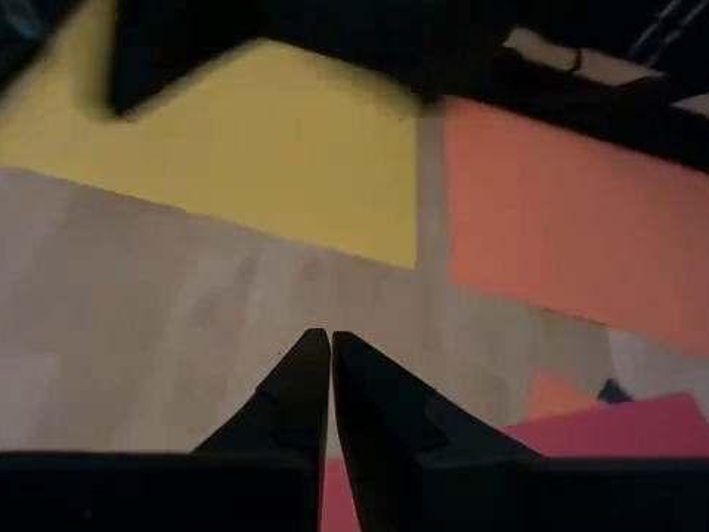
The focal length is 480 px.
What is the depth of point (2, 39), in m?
0.35
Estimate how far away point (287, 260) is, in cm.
32.1
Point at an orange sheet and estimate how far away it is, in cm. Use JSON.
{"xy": [600, 234], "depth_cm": 40.3}
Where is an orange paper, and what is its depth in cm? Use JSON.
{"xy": [557, 399], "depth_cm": 30.7}
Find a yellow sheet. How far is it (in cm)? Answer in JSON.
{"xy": [272, 149], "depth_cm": 37.5}
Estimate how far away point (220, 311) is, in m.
0.29
